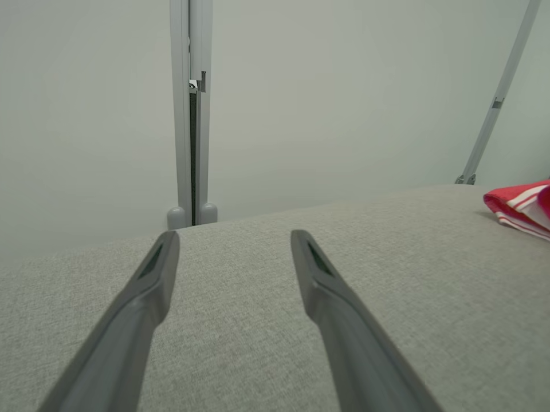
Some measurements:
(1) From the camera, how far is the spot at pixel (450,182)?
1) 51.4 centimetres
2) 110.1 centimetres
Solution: 2
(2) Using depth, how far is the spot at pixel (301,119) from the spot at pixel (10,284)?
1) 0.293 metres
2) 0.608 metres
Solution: 2
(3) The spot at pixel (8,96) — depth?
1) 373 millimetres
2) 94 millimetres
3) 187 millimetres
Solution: 1
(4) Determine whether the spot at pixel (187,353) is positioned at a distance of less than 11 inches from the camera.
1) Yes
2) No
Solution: 1
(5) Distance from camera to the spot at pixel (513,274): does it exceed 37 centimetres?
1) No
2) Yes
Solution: 1
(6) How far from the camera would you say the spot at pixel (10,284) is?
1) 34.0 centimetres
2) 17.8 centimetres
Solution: 2
